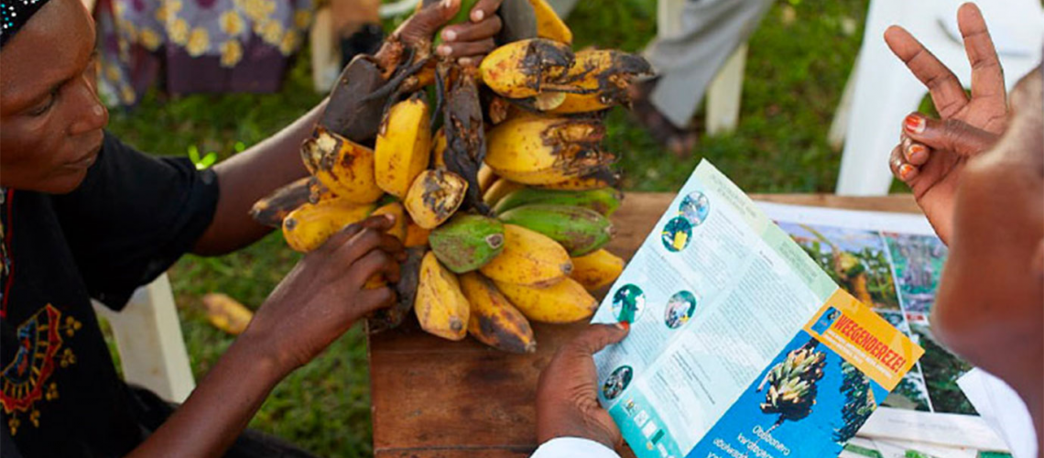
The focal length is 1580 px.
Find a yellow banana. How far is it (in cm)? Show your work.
Pixel: (546, 149)
Edge pixels: (486, 151), (611, 153)
Span in pixels = √((611 - 486)² + (153 - 151)²) = 125 px
True span ≈ 11.6 cm
Depth = focal length × true span / span in pixels = 1580 × 11.6 / 125 = 146.6 cm
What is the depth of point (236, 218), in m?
1.698
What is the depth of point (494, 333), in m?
1.497
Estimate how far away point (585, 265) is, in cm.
156.1
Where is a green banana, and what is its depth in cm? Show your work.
Pixel: (564, 198)
Edge pixels: (497, 201), (623, 198)
Span in pixels = √((623 - 497)² + (201 - 198)²) = 126 px
True span ≈ 12.4 cm
Depth = focal length × true span / span in pixels = 1580 × 12.4 / 126 = 155.5 cm
